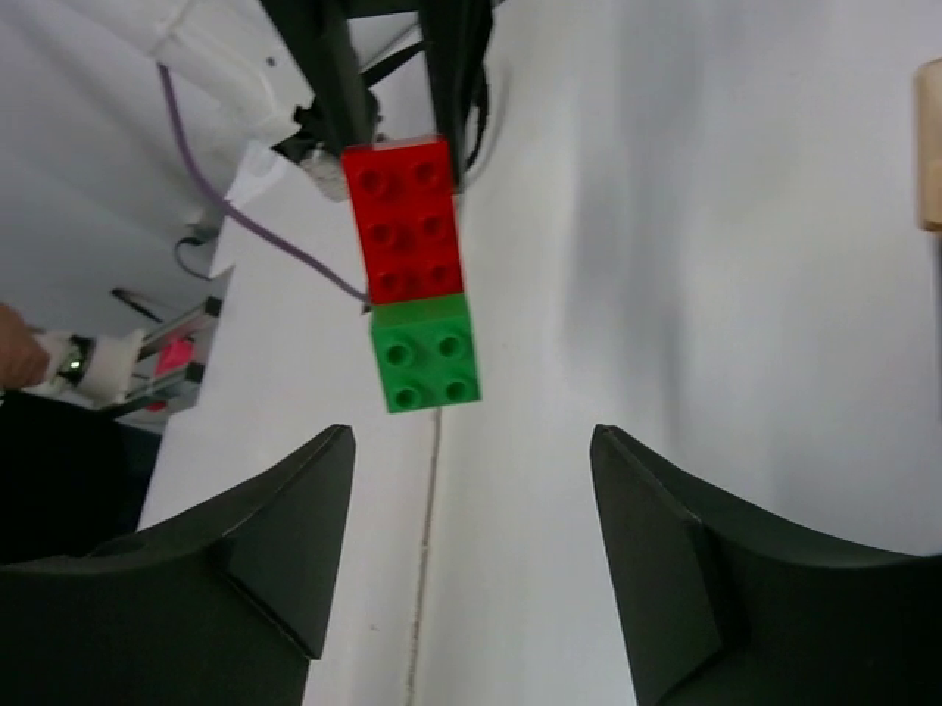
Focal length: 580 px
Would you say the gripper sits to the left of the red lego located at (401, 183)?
No
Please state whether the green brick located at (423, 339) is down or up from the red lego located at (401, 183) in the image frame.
Down
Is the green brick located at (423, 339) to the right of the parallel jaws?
No
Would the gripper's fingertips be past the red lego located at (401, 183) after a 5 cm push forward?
No
